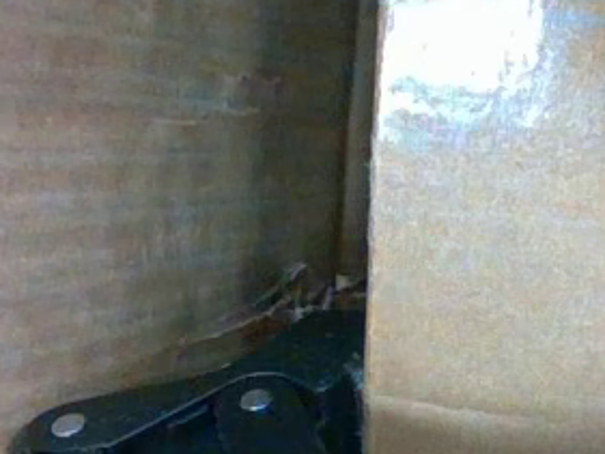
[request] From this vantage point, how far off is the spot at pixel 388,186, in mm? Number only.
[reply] 124
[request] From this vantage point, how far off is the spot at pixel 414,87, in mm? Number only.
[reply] 120
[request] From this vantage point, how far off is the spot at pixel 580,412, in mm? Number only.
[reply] 123
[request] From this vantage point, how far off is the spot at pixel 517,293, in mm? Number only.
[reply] 122
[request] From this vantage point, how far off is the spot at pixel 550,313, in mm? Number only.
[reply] 121
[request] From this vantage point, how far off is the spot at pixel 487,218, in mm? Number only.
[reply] 121
